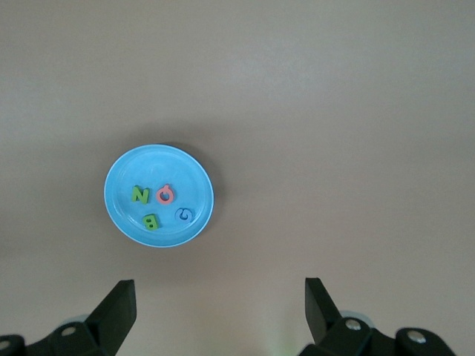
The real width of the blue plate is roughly 20 centimetres.
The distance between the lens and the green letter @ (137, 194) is 53 centimetres.
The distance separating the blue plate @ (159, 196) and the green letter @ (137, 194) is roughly 4 centimetres.
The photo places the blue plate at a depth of 53 centimetres.
